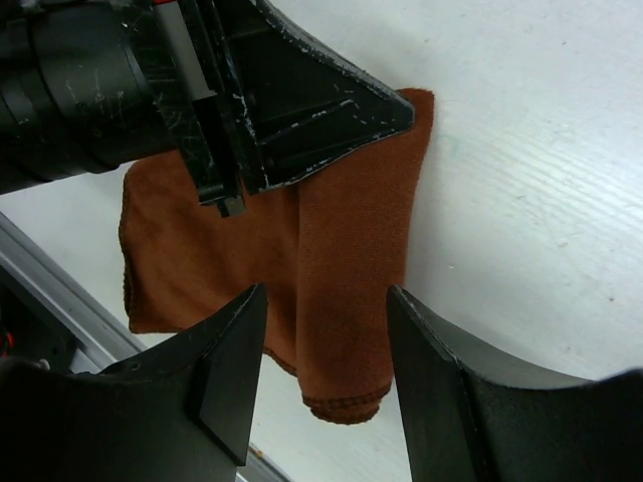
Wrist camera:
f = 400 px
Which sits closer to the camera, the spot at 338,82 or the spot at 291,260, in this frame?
spot at 338,82
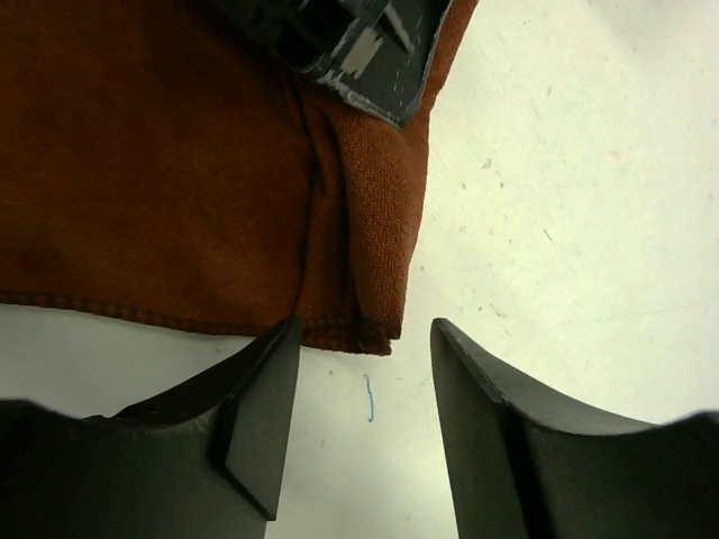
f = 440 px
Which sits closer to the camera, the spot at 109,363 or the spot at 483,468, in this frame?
spot at 483,468
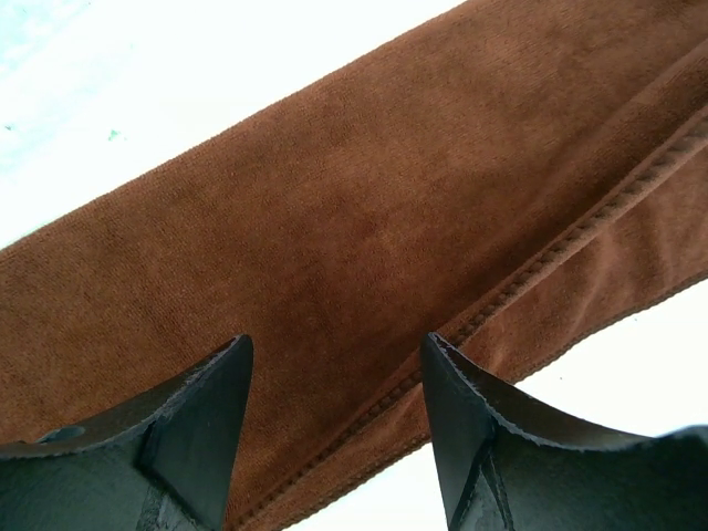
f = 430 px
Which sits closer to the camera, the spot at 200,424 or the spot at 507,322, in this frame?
spot at 200,424
